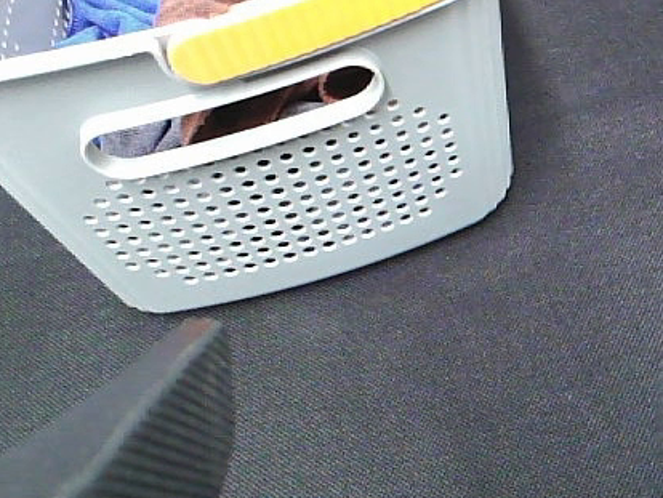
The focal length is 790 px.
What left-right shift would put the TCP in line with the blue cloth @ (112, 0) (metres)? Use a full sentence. For the fingers to line up with the blue cloth @ (112, 0), the hand should shift 0.194 m to the left.
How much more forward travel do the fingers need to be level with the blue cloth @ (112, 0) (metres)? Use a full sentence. Along the tool axis, the blue cloth @ (112, 0) sits beyond the tool tip by 0.387 m.
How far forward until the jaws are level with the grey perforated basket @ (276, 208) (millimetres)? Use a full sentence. Looking down the gripper's axis, the fingertips are behind the grey perforated basket @ (276, 208) by 240 mm.
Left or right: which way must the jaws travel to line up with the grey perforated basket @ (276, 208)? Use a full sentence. In the photo, the grey perforated basket @ (276, 208) is found to the left of the gripper.
